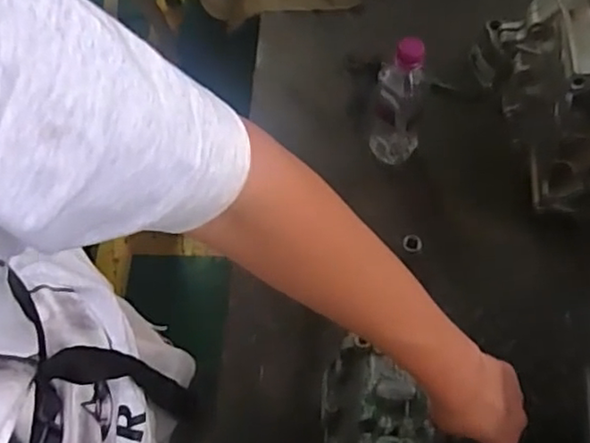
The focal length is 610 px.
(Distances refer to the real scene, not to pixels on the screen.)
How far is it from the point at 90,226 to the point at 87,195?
0.024 meters

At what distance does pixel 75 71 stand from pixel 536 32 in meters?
0.561

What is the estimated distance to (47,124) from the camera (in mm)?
219

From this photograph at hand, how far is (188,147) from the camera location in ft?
0.865

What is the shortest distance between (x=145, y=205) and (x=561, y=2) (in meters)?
0.521

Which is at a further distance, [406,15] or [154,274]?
[154,274]

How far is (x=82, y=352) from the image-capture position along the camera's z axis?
0.443 metres

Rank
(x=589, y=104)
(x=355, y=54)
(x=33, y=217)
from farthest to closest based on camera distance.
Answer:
(x=355, y=54), (x=589, y=104), (x=33, y=217)

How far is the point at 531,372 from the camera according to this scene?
2.321 feet

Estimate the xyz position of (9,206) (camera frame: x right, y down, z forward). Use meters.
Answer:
(-0.098, -0.005, 0.223)

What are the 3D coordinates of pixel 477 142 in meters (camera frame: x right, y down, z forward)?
(0.270, -0.118, 0.888)

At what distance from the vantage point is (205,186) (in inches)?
10.99

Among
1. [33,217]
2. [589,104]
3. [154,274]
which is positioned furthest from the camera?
[154,274]

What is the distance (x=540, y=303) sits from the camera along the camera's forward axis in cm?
77.1

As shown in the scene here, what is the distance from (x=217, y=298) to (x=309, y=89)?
0.885 m

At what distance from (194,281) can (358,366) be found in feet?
3.799

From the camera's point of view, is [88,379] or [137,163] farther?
[88,379]

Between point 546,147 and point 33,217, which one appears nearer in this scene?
point 33,217

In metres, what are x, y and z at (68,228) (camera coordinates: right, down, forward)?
(-0.090, 0.003, 0.255)

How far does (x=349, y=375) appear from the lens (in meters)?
0.573

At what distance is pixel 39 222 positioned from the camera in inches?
9.45

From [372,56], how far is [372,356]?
54.3cm

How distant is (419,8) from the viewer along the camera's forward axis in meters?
0.995
